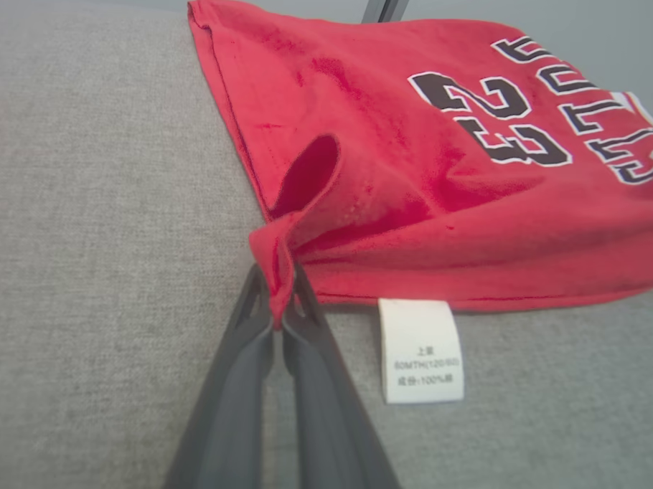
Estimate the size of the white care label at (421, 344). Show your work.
Physical span ≈ 3.1 cm
Opposite edges: (419, 301), (424, 402)
Span in the image = √((424 − 419)² + (402 − 301)²) = 101 px
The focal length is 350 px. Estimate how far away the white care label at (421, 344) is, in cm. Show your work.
Depth = focal length × physical span / span in the image = 350 × 3.1 / 101 = 10.7 cm
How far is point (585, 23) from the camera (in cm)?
60.7
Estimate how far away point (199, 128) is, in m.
0.16
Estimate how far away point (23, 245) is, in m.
0.11
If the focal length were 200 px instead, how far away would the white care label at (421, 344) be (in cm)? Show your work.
Depth = focal length × physical span / span in the image = 200 × 3.1 / 101 = 6.1 cm
